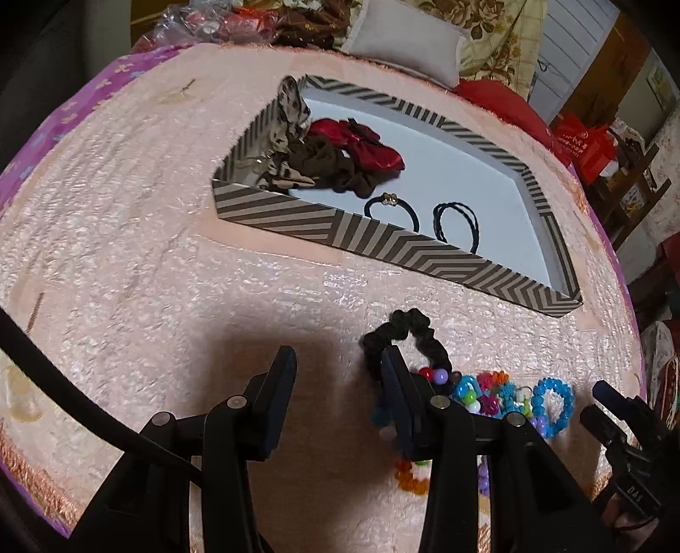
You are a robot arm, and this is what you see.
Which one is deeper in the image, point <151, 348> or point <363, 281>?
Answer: point <363, 281>
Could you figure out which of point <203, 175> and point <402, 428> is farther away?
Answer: point <203, 175>
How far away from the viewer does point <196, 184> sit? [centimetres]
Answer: 17.1
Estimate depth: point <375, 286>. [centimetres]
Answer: 16.7
